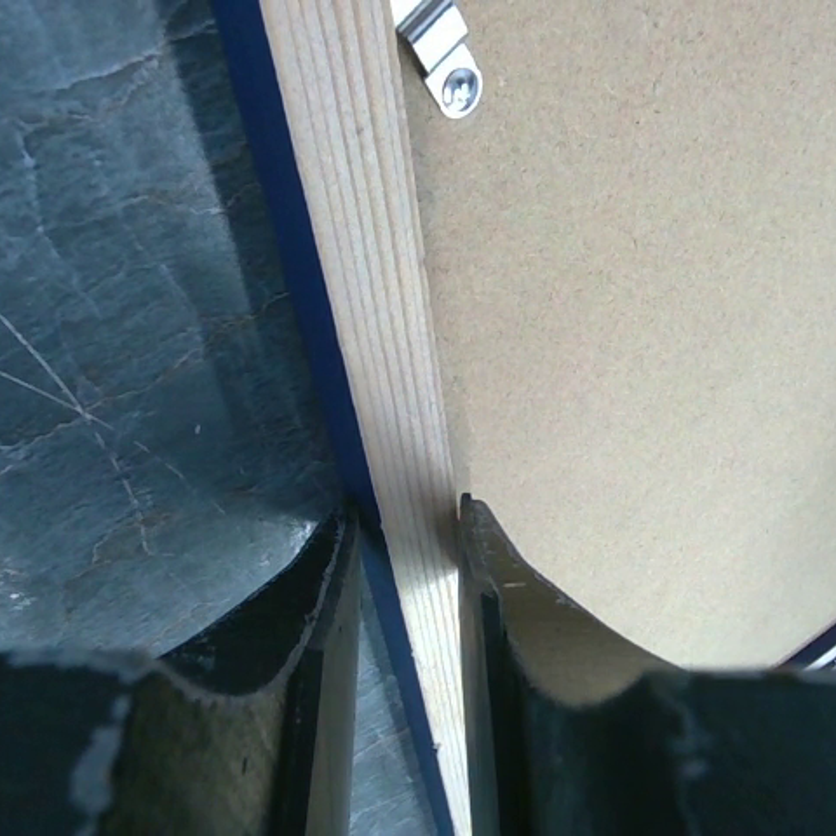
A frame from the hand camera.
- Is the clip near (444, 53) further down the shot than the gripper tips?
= no
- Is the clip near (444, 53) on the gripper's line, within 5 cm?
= no
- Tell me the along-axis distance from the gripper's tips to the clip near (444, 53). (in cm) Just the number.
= 1.9
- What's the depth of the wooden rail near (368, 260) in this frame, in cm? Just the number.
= 10.6
